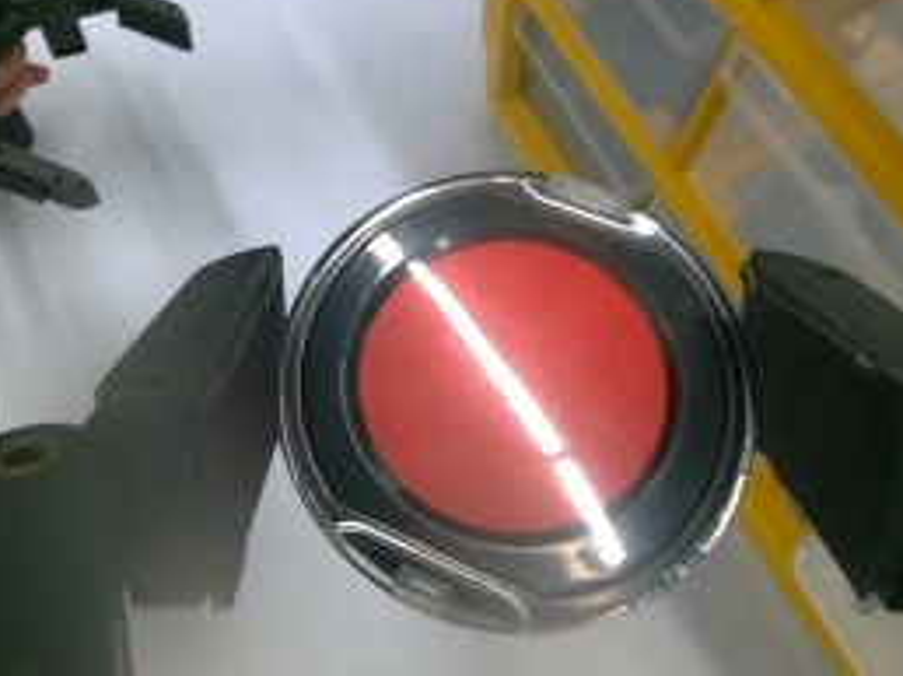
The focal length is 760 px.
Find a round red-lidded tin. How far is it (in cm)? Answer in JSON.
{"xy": [519, 432], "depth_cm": 8.3}
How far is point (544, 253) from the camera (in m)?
0.089
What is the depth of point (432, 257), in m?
0.089
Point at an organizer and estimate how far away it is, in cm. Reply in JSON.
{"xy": [838, 33], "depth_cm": 20.3}
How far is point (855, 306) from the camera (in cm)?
8.3
